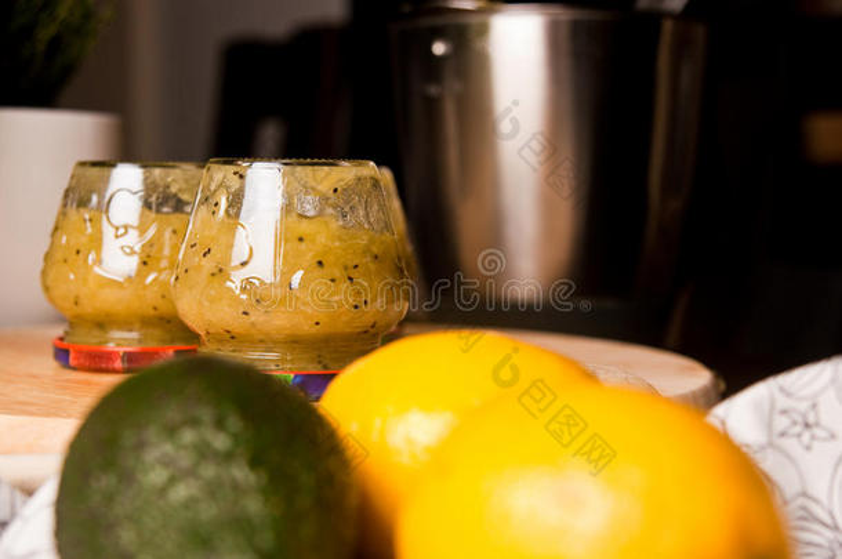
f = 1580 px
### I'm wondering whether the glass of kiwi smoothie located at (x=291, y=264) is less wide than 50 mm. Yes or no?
no

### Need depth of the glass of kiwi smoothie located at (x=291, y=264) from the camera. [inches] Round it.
22

